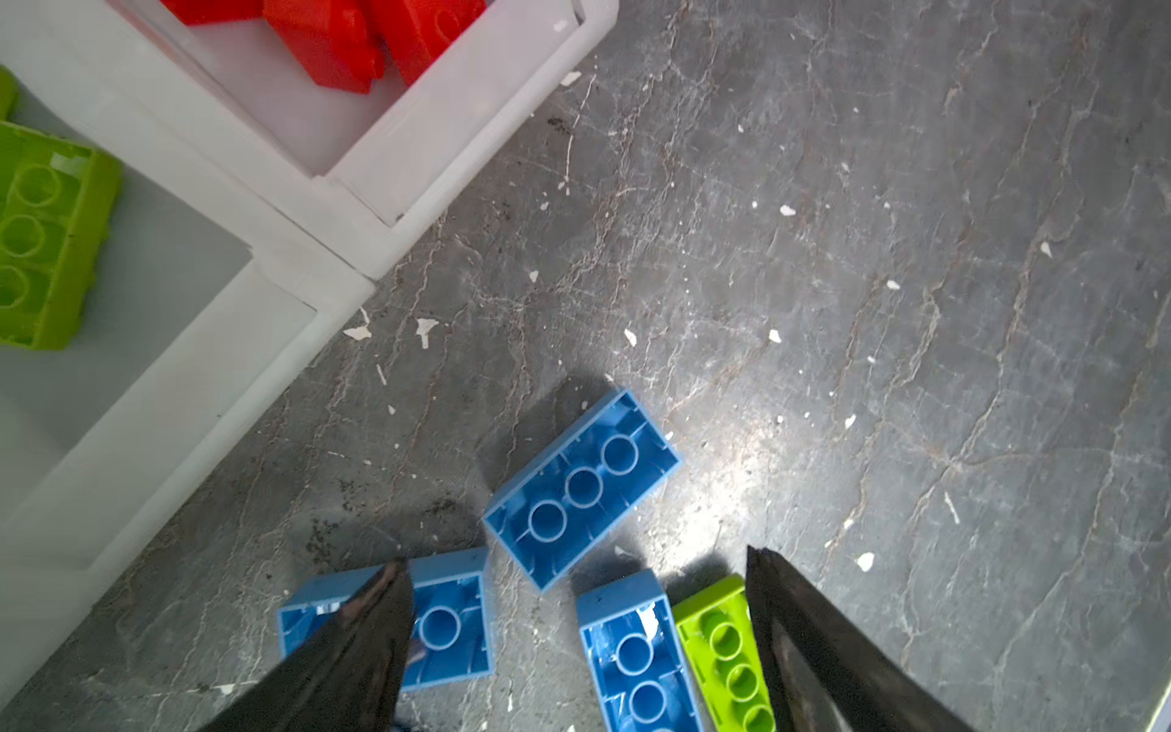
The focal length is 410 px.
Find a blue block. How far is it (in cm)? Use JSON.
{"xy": [567, 499], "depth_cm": 14.3}
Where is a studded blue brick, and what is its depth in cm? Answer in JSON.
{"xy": [453, 608], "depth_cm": 13.8}
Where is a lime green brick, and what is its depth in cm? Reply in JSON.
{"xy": [713, 623], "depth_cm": 15.6}
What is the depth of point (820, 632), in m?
0.07
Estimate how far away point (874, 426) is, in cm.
17.7
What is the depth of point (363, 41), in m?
0.14
